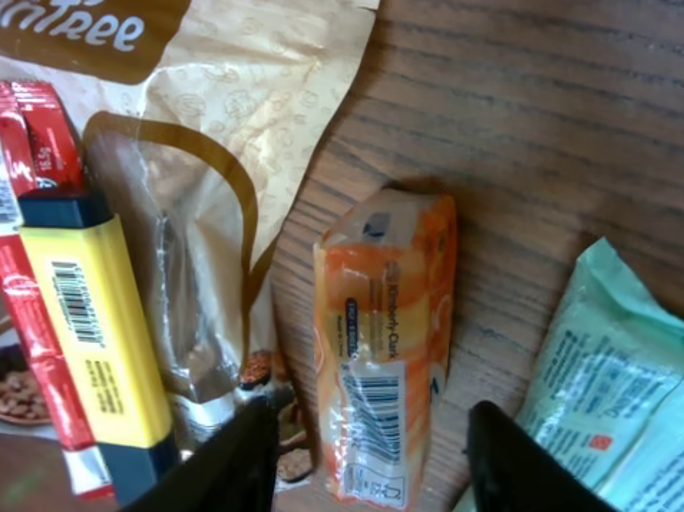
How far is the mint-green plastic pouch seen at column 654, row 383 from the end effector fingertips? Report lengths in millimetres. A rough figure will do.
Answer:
69 mm
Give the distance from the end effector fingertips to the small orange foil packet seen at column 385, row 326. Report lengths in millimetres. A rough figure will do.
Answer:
20 mm
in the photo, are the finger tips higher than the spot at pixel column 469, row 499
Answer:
yes
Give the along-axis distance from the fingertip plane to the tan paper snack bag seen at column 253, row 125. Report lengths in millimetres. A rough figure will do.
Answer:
57 mm
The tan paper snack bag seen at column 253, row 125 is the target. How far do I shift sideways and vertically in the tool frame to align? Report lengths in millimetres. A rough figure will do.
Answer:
left by 34 mm, up by 50 mm
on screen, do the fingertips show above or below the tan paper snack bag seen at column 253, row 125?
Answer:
below
